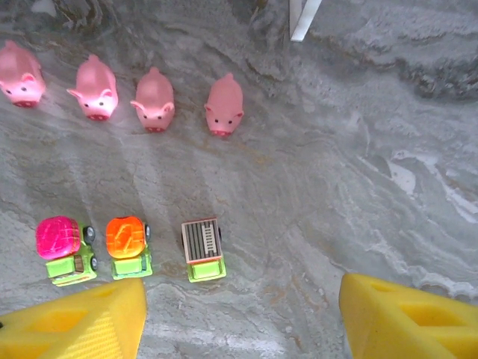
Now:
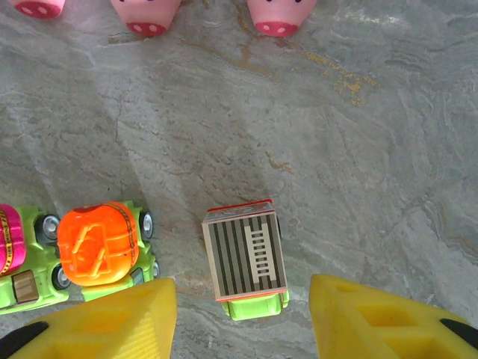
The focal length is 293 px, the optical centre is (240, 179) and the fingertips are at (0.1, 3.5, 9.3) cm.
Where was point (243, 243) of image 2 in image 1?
[201, 234]
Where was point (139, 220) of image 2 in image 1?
[144, 228]
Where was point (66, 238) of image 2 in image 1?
[111, 231]
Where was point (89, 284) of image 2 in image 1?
[121, 257]
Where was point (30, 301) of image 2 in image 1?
[80, 271]
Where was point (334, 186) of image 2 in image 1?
[251, 212]
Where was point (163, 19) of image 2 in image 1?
[164, 125]
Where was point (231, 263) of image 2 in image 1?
[194, 244]
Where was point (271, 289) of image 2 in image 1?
[214, 257]
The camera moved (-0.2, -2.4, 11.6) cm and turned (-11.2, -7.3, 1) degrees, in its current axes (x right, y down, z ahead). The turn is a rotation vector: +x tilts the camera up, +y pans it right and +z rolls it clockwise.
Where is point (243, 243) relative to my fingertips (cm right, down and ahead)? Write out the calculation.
In image 1: (201, 234)
Lens distortion: small
With the camera's turn undone = (201, 234) rotated by (11.2, 7.3, -1) degrees = (239, 176)
Shift in y = 176 − 243 = -67 px
Pixels from centre = 176 − 179 = -3 px
Depth = (focal length × move down − pixels from centre × move ahead) / shift = (293 × (-2.4) − (-3) × 11.6) / (-67) = (-703.2 − (-34.8)) / (-67) = -668.4 / (-67) = 10.0 cm
Right of the camera = (x − centre x) × depth / focal length = (243 − 240) × 10.0 / 293 = 0.1 cm
Down from the camera = (y − centre y) × depth / focal length = (243 − 179) × 10.0 / 293 = 2.2 cm
Offset = (right, down, depth) − fingertips = (0.1, 2.2, 10.0) − (0.1, 3.5, 9.3) = (0.0, -1.3, 0.7) cm
Between the fingers? maybe
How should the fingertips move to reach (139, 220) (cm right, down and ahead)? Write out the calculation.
In image 1: (144, 228)
Lens distortion: small
With the camera's turn undone = (144, 228) rotated by (11.2, 7.3, -1) degrees = (185, 171)
Shift in y = 171 − 220 = -49 px
Pixels from centre = 171 − 179 = -8 px
Depth = (focal length × move down − pixels from centre × move ahead) / shift = (293 × (-2.4) − (-8) × 11.6) / (-49) = (-703.2 − (-92.8)) / (-49) = -610.4 / (-49) = 12.5 cm
Right of the camera = (x − centre x) × depth / focal length = (139 − 240) × 12.5 / 293 = -4.3 cm
Down from the camera = (y − centre y) × depth / focal length = (220 − 179) × 12.5 / 293 = 1.7 cm
Offset = (right, down, depth) − fingertips = (-4.3, 1.7, 12.5) − (0.1, 3.5, 9.3) = (-4.4, -1.8, 3.2) cm
Between the fingers? no
